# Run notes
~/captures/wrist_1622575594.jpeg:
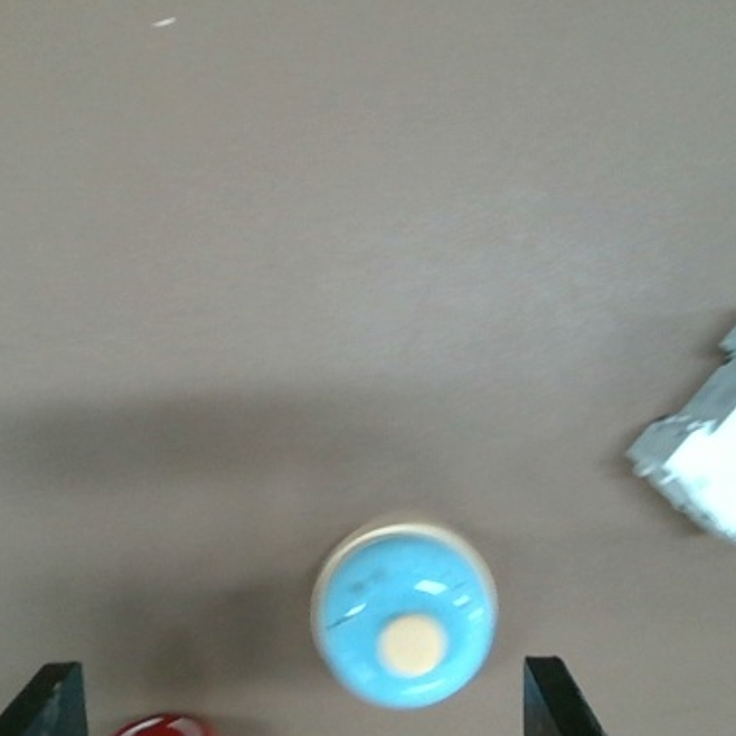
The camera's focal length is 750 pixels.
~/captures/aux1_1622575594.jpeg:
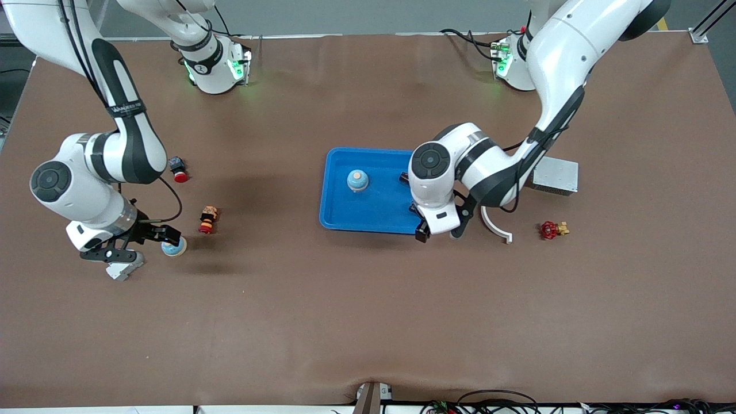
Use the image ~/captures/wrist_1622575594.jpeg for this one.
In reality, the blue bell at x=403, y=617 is 6.2 cm wide.
